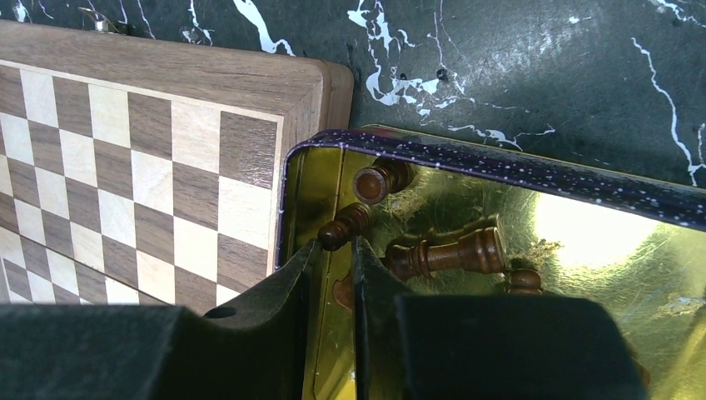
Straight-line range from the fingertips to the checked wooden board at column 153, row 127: 114 mm.
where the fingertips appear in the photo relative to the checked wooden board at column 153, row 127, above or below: Below.
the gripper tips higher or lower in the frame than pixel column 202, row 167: Lower.
